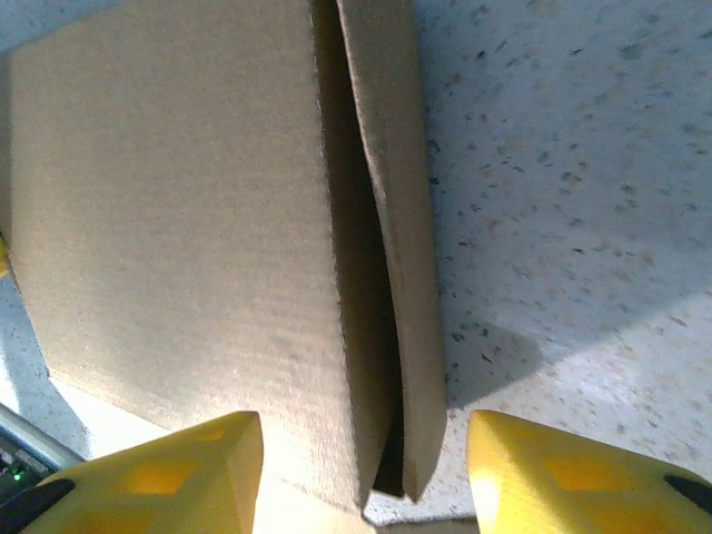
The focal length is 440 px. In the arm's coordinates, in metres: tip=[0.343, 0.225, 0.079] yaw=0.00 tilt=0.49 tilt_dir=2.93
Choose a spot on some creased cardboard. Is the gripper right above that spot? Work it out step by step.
Creased cardboard: pixel (216, 217)
Going straight down, the gripper lands at: (421, 353)
Gap right in the picture ≈ -0.060 m
Gap up in the picture ≈ 0.036 m
Picture right, in the arm's axes = (cos(yaw), sin(yaw)) = (cos(0.00), sin(0.00)) = (1.000, 0.000)
Picture up, in the arm's axes = (-sin(yaw), cos(yaw)) = (0.000, 1.000)
Move = gap right · picture right + gap up · picture up = -0.060 · (1.000, 0.000) + 0.036 · (0.000, 1.000) = (-0.060, 0.036) m
Target = tip + move = (0.343, 0.225) + (-0.060, 0.036) = (0.283, 0.261) m
Distance to move = √((-0.060)² + 0.036²) = 0.070 m
Lined up (within 0.02 m)? 0.070 ≥ 0.02, so no
